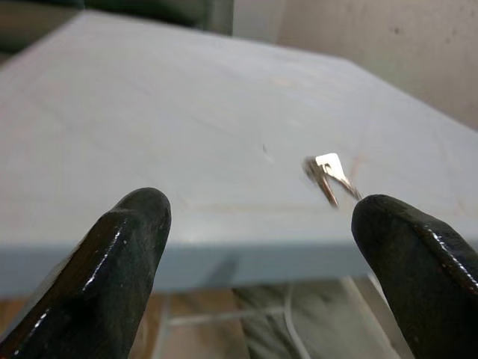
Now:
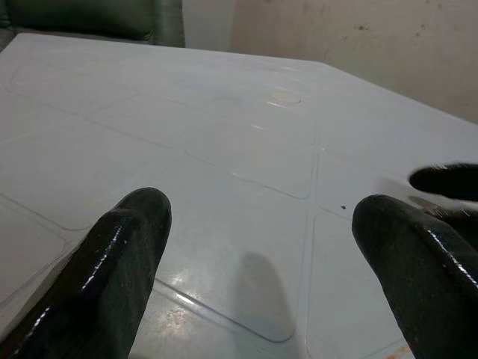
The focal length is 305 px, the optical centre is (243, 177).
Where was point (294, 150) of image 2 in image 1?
[253, 118]
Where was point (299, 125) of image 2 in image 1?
[275, 104]
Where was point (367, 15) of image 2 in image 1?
[405, 18]
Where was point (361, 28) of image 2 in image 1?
[396, 30]
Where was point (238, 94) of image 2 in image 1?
[239, 77]
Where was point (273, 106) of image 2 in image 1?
[263, 89]
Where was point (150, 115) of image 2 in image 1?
[156, 82]
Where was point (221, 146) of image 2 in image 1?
[196, 108]
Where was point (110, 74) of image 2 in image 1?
[141, 51]
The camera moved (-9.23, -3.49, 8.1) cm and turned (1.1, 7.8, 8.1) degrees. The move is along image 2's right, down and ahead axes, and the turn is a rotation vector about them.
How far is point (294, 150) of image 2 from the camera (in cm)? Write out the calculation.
Same point in image 1: (253, 118)
Lens distortion: small
With the camera's turn undone = (253, 118) rotated by (-1.1, -7.8, -8.1) degrees = (203, 126)
Shift in x = 203 - 294 = -91 px
Pixels from centre = 203 - 243 = -40 px
Depth = (focal length × move right - pixels from centre × move ahead) / shift = (305 × (-9.23) - (-40) × 8.1) / (-91) = (-2815.15 - (-324)) / (-91) = -2491.15 / (-91) = 27.4 cm
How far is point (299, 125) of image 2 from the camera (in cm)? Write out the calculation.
Same point in image 1: (275, 104)
Lens distortion: small
With the camera's turn undone = (275, 104) rotated by (-1.1, -7.8, -8.1) degrees = (223, 110)
Shift in x = 223 - 299 = -76 px
Pixels from centre = 223 - 243 = -20 px
Depth = (focal length × move right - pixels from centre × move ahead) / shift = (305 × (-9.23) - (-20) × 8.1) / (-76) = (-2815.15 - (-162)) / (-76) = -2653.15 / (-76) = 34.9 cm
